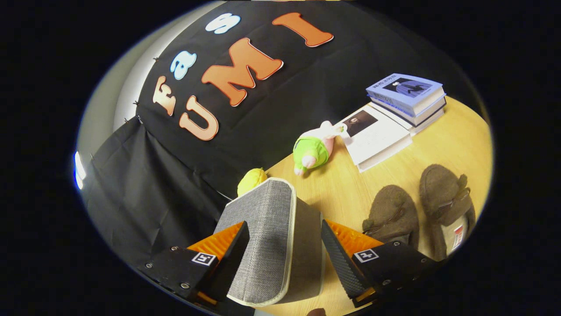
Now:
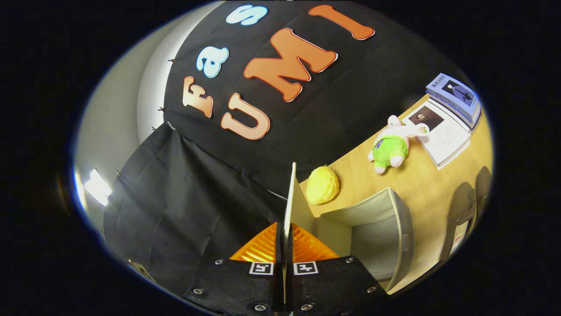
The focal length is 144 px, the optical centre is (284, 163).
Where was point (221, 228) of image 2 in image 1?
[169, 221]
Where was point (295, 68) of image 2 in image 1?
[243, 75]
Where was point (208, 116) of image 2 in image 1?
[170, 114]
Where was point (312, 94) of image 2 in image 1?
[256, 100]
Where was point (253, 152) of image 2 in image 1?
[204, 152]
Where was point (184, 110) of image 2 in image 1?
[152, 107]
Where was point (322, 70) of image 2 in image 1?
[266, 78]
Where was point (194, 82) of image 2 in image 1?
[165, 82]
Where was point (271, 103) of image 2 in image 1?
[220, 107]
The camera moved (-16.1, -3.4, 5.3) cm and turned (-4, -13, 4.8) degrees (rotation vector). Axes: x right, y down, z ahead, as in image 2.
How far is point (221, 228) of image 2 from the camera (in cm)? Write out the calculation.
Same point in image 1: (169, 221)
Lens distortion: too large to triangulate
Estimated depth ≈ 84.7 cm
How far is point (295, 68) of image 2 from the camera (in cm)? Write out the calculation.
Same point in image 1: (243, 75)
Lens distortion: too large to triangulate
Estimated depth ≈ 50.2 cm
